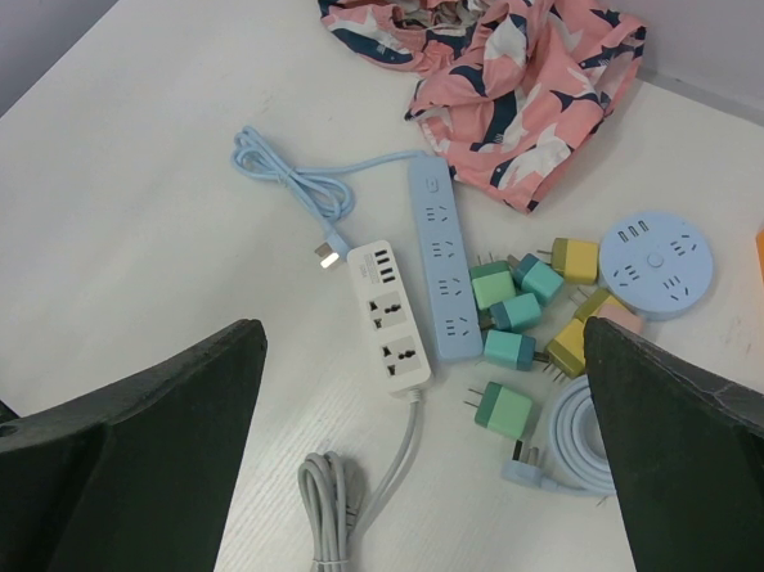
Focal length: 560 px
Question: Teleop here, how wide is the blue socket strip seen at (x=458, y=337) so I can set the jaws?
Answer: 4.4 centimeters.

Question: gripper aperture needed for the round blue socket seen at (x=655, y=250)?
Answer: 10.7 centimeters.

Question: Roughly how far is the blue socket strip seen at (x=458, y=337) from the teal USB plug seen at (x=536, y=279) in the actual scene?
Answer: 9.4 centimeters.

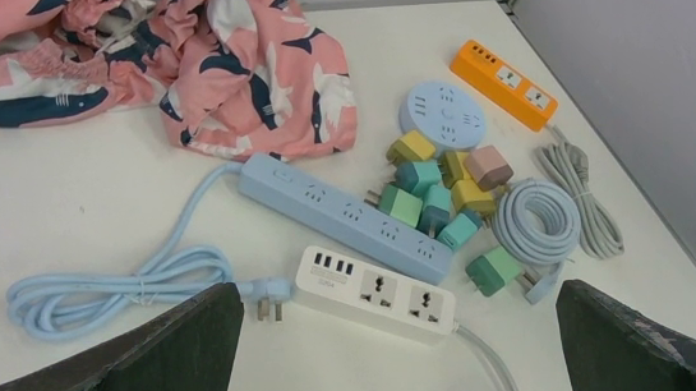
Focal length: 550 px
Question: Teleop here, how wide is the white socket strip seen at (x=346, y=288) so I can set the jaws?
Answer: 5.5 centimeters.

